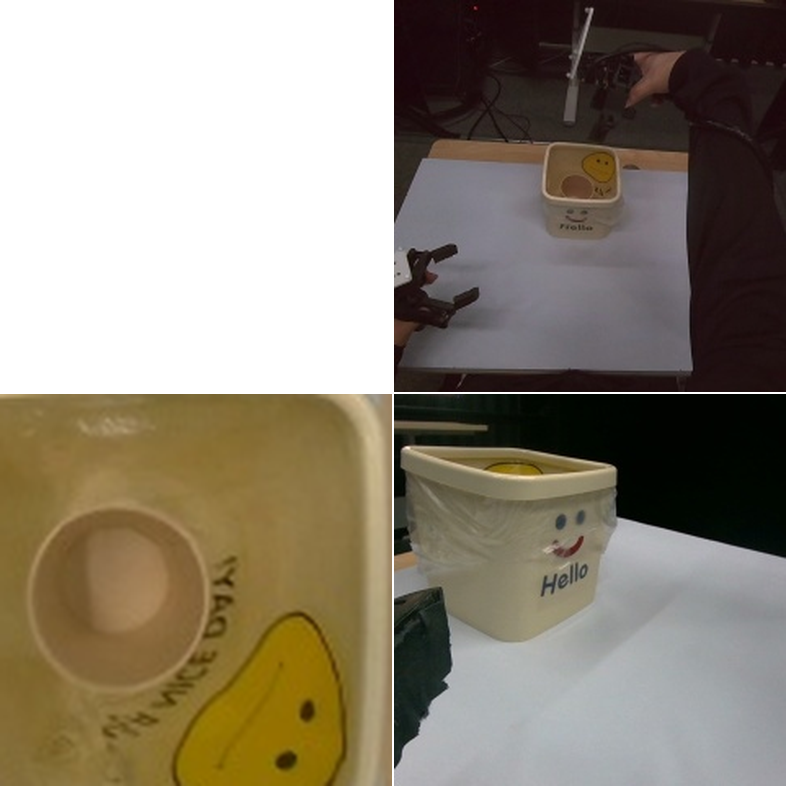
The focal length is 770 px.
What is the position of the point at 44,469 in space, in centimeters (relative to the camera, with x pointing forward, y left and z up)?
(32.9, 6.5, 5.1)

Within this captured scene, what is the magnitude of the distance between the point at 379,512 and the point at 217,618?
4.35 inches

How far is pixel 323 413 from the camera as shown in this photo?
0.274 metres

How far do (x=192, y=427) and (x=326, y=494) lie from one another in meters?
0.054

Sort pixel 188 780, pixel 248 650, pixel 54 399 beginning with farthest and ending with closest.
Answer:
pixel 248 650, pixel 188 780, pixel 54 399

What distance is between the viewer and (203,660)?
13.97 inches

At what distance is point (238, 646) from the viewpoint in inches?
13.60

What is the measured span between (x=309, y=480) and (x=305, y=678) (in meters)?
0.074

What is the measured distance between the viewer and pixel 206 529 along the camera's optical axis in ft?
1.204

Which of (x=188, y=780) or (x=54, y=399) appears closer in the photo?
(x=54, y=399)

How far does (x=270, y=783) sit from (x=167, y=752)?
4.5 cm

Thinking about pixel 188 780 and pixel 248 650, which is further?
pixel 248 650

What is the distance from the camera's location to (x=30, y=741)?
0.310 metres

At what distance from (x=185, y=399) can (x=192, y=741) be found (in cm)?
13.4

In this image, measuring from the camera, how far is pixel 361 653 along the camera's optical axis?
0.907 ft

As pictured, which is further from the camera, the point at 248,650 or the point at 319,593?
the point at 248,650

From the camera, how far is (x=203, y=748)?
30.9cm

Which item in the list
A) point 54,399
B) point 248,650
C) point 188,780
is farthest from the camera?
point 248,650

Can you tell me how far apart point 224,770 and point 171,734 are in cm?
3.3

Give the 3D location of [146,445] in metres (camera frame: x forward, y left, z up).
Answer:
(0.314, 0.021, 0.057)

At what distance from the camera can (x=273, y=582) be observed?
333mm

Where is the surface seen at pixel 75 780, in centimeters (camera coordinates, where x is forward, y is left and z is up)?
(29.5, 4.7, -7.5)

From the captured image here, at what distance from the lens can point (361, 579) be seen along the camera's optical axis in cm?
27.6
